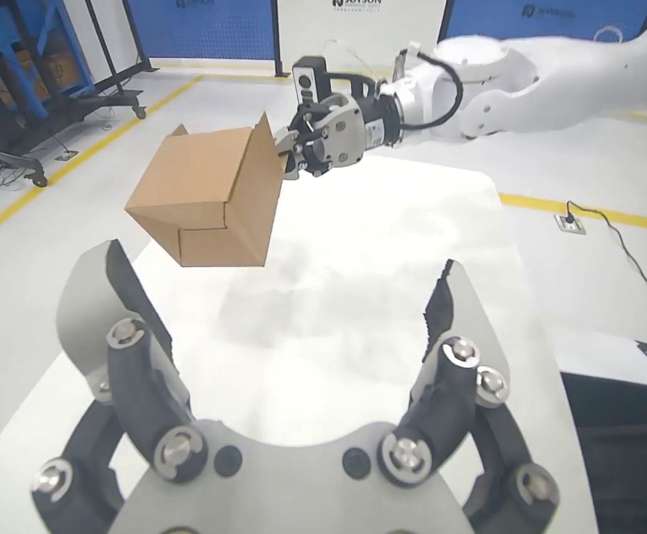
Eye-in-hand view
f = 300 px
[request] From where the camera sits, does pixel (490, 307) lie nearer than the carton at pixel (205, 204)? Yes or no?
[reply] No.
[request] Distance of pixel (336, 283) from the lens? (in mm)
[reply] About 444 millimetres from the camera.
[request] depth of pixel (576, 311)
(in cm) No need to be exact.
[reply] It's roughly 120 centimetres from the lens.
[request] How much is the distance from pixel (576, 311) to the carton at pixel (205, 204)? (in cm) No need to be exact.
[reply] Best guess: 146 centimetres.
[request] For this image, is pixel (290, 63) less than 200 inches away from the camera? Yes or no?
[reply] Yes.
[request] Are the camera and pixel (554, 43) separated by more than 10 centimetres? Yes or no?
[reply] Yes.
